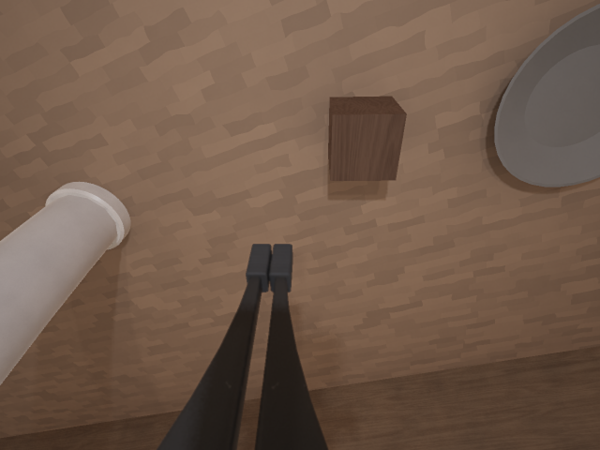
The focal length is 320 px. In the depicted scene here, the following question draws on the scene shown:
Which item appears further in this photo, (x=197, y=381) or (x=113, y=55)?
(x=197, y=381)

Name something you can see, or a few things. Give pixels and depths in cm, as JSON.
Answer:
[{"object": "plate", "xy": [555, 109], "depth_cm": 29.8}, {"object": "cube", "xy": [365, 138], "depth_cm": 26.5}]

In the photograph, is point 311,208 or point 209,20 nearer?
point 209,20

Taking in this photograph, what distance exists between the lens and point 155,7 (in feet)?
0.877

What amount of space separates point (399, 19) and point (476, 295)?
0.371m

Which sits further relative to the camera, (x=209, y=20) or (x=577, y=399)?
(x=577, y=399)

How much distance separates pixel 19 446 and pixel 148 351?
0.630 meters

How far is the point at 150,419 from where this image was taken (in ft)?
2.431

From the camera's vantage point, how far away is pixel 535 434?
0.478m

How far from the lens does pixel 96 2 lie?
0.267 meters

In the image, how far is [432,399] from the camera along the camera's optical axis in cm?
56.4

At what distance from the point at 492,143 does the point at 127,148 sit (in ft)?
1.260

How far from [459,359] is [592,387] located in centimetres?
19.5

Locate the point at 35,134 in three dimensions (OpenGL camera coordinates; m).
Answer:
(-0.282, 0.096, -0.336)

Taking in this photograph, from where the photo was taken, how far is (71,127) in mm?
330

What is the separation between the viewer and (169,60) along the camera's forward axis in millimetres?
290

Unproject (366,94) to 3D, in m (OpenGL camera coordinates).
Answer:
(0.063, 0.125, -0.301)

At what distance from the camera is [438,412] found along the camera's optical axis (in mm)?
545
